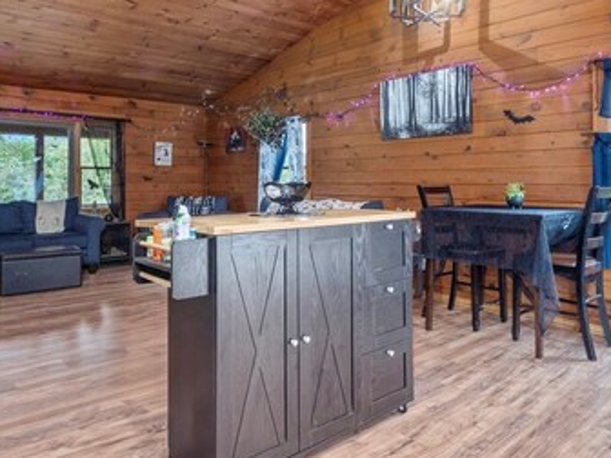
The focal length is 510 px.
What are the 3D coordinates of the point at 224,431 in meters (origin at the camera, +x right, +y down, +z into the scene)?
(-0.29, 0.70, 1.87)

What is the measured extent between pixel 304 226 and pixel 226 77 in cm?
537

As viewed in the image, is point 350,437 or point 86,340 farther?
point 86,340

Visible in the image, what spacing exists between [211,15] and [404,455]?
15.3 feet

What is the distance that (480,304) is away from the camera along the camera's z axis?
13.6 feet

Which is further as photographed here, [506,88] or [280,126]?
[280,126]

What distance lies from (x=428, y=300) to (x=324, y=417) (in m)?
1.92

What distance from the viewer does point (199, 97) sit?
7.38 meters

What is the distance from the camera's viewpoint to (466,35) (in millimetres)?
4578

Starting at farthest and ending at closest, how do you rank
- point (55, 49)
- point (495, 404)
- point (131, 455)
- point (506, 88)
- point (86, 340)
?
point (55, 49), point (506, 88), point (86, 340), point (495, 404), point (131, 455)

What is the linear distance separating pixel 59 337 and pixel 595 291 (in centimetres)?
382

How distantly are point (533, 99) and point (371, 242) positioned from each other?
8.68 feet

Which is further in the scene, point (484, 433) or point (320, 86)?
point (320, 86)

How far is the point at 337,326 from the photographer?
2.23 metres

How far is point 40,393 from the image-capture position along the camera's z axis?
2.76m

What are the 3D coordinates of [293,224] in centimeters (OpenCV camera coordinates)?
(-5, -2, 200)

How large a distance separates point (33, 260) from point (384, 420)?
3985 millimetres

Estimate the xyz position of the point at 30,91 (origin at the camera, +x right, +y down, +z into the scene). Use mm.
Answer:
(-3521, -1759, 6241)

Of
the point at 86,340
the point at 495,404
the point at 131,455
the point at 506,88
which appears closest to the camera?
the point at 131,455

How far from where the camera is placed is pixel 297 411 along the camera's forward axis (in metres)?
2.10

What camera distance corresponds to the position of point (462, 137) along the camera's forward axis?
4.68m

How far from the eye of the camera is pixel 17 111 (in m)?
6.18

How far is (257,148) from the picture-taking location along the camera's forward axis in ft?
22.7
